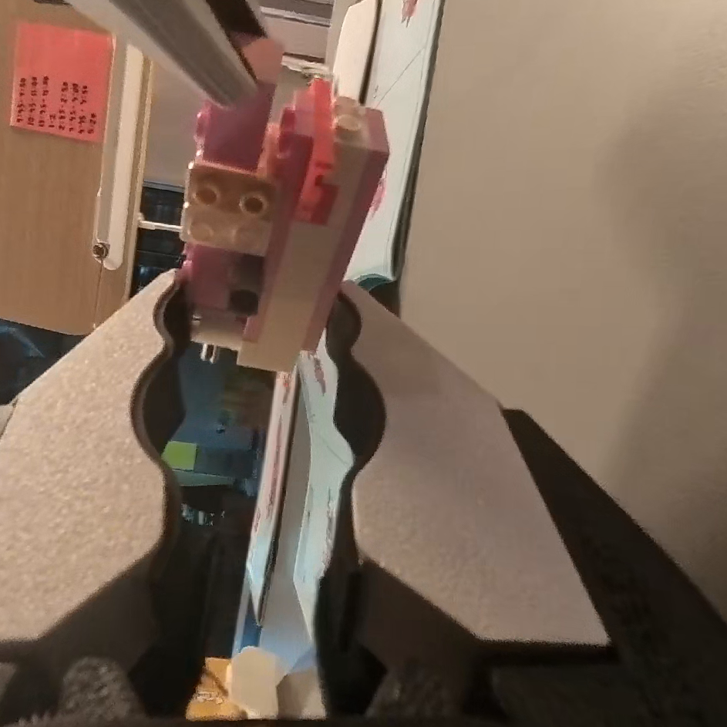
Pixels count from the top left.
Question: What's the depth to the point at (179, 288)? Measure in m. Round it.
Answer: roughly 0.12 metres

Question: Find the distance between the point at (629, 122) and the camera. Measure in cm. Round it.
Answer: roughly 13 centimetres

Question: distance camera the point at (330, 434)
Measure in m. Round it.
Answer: roughly 0.31 metres

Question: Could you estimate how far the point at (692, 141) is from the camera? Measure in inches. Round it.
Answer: roughly 5 inches

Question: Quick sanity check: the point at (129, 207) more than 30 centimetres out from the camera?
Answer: yes

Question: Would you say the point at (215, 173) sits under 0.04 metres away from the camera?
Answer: no

